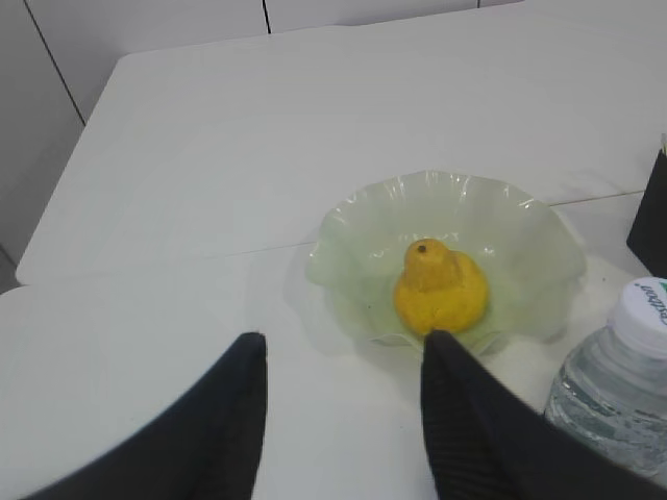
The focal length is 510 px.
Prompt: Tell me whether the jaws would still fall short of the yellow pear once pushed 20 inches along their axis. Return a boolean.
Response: false

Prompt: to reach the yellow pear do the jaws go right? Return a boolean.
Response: true

